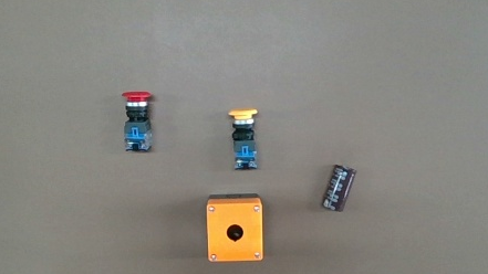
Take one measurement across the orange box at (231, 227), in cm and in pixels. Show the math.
Actual size ≈ 7.0 cm
Opposite edges: (207, 228), (262, 226)
Size in pixels = √((262 - 207)² + (228 - 226)²) = 55 px
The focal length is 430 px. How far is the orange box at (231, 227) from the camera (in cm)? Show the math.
Depth = focal length · actual size / size in pixels = 430 · 7.0 / 55 = 54.7 cm
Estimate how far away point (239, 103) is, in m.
0.60
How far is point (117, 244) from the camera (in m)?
0.63
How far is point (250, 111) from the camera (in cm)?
56.4
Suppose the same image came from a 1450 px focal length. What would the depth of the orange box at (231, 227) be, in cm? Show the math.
Depth = focal length · actual size / size in pixels = 1450 · 7.0 / 55 = 184.5 cm
